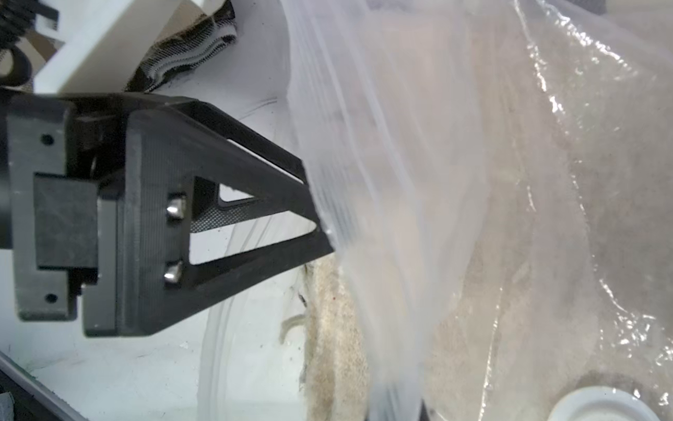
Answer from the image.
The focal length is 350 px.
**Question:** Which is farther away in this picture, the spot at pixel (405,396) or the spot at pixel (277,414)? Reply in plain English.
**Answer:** Between the spot at pixel (405,396) and the spot at pixel (277,414), the object deeper in the scene is the spot at pixel (277,414).

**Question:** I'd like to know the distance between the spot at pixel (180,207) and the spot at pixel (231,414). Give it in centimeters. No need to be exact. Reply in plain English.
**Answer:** The segment joining the spot at pixel (180,207) and the spot at pixel (231,414) has a length of 24 centimetres.

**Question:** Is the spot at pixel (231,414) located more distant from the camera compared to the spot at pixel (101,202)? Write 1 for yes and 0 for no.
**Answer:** 1

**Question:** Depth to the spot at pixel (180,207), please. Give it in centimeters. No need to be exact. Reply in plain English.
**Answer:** As far as I can tell, the spot at pixel (180,207) is 13 centimetres from the camera.

